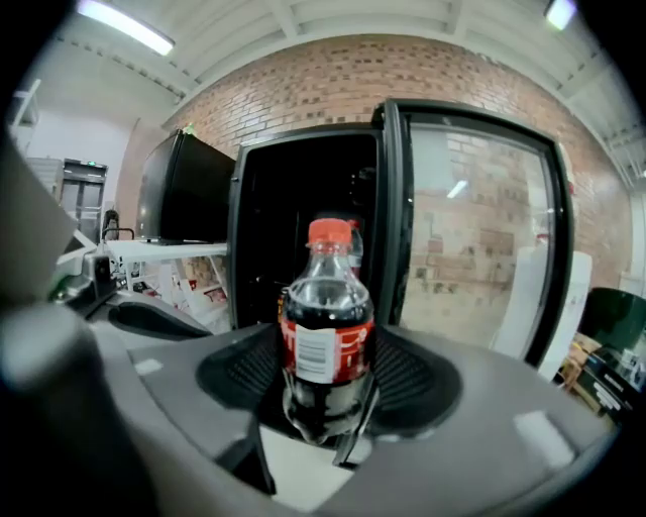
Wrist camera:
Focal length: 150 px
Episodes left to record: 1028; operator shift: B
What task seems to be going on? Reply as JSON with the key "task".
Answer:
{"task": "moving a bottled drink into or out of a small open cabinet with a gripper"}
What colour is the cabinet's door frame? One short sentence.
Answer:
The cabinet's door frame is black.
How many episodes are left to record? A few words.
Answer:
1028 episodes
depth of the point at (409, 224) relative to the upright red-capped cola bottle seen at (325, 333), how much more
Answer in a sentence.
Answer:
It's 122 millimetres deeper.
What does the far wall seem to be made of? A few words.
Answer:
Bricks
